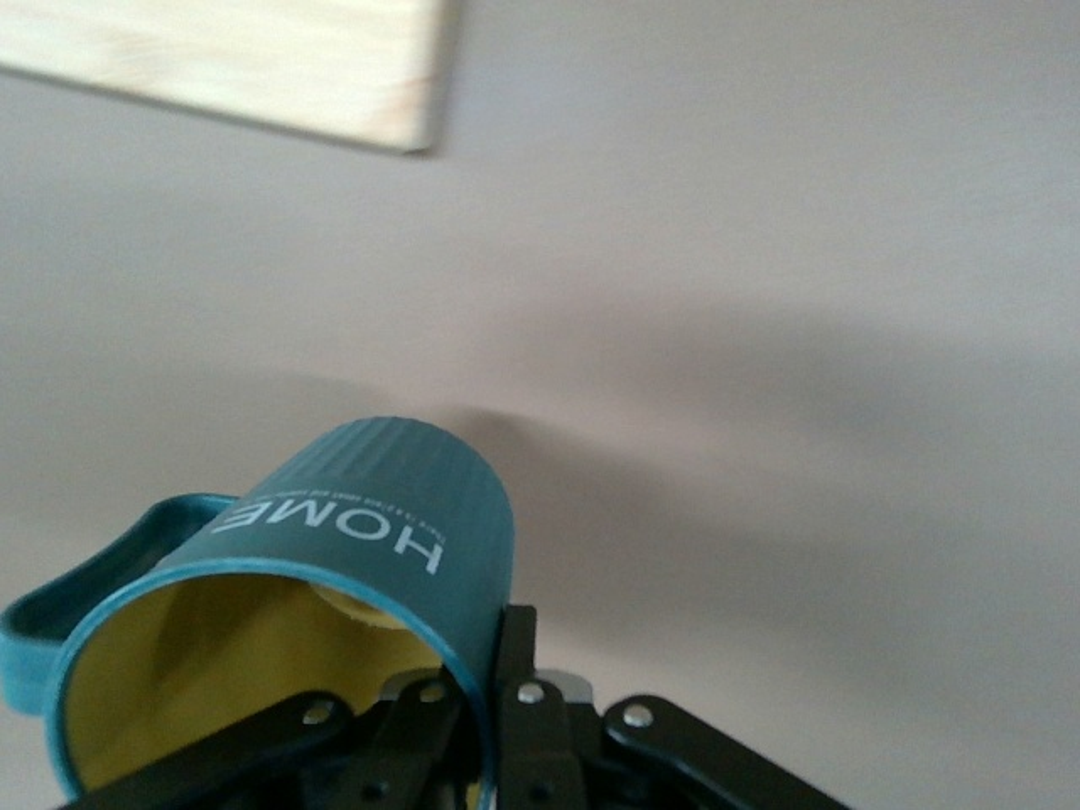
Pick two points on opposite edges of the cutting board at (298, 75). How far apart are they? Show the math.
Physical span: about 14.6 cm
Edges: (36, 75), (442, 75)
Span in the image = 442 - 36 = 406 px
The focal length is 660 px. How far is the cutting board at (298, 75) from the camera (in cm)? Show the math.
Depth = focal length * physical span / span in the image = 660 * 14.6 / 406 = 23.7 cm
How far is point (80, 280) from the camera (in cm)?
25.4
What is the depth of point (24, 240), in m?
0.25
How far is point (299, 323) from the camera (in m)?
0.25
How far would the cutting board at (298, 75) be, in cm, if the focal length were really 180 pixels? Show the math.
Depth = focal length * physical span / span in the image = 180 * 14.6 / 406 = 6.5 cm
